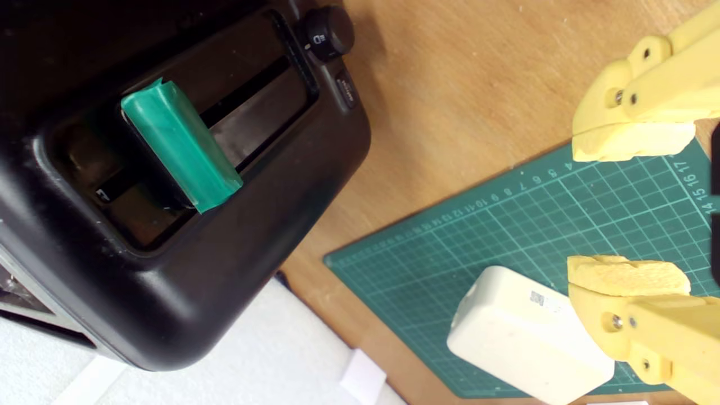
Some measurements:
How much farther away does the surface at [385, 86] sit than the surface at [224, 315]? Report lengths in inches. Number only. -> 5.9
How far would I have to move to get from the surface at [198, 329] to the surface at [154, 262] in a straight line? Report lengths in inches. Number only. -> 1.9
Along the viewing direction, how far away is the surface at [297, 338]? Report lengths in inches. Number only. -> 27.8
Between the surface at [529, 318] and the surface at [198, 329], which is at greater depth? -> surface at [529, 318]
